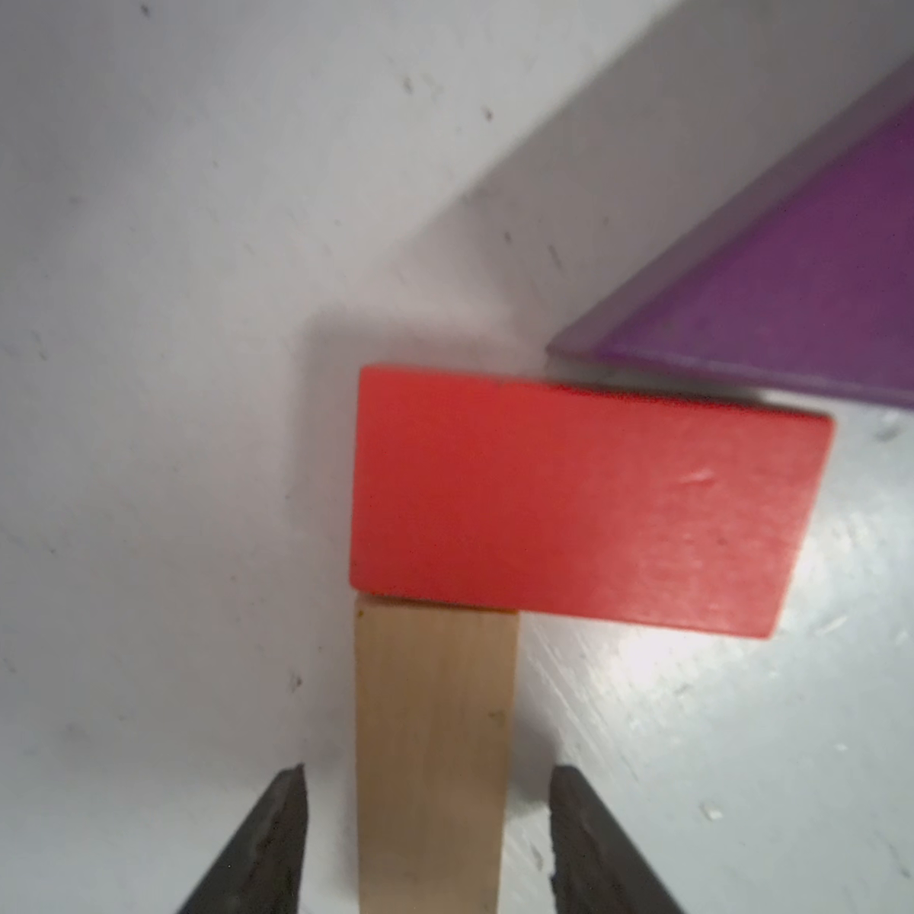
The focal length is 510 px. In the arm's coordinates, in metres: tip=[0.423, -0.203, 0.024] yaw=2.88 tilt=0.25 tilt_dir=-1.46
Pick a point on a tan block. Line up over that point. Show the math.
Tan block: pixel (432, 752)
Spot straight below the gripper: (389, 767)
Offset right in the image ≈ 0.007 m
Offset up in the image ≈ 0.012 m
Image right, in the arm's axes = (cos(yaw), sin(yaw)) = (cos(2.88), sin(2.88)) = (-0.966, 0.259)
Image up, in the arm's axes = (-sin(yaw), cos(yaw)) = (-0.259, -0.966)
Move = offset right × image right + offset up × image up = 0.007 × (-0.966, 0.259) + 0.012 × (-0.259, -0.966) = (-0.010, -0.010) m
Goal = tip + move = (0.423, -0.203) + (-0.010, -0.010) = (0.413, -0.213) m
Length of the move = √((-0.010)² + (-0.010)²) = 0.014 m
Lined up to begin with (within 0.02 m)? 0.014 < 0.02, so yes
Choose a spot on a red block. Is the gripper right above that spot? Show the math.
Red block: pixel (576, 500)
Spot straight below the gripper: (389, 767)
Offset right in the image ≈ 0.026 m
Offset up in the image ≈ 0.053 m
Image right, in the arm's axes = (cos(yaw), sin(yaw)) = (cos(2.88), sin(2.88)) = (-0.966, 0.259)
Image up, in the arm's axes = (-sin(yaw), cos(yaw)) = (-0.259, -0.966)
Move = offset right × image right + offset up × image up = 0.026 × (-0.966, 0.259) + 0.053 × (-0.259, -0.966) = (-0.039, -0.044) m
Goal = tip + move = (0.423, -0.203) + (-0.039, -0.044) = (0.384, -0.247) m
Length of the move = √((-0.039)² + (-0.044)²) = 0.059 m
Lined up (within 0.02 m)? 0.059 ≥ 0.02, so no
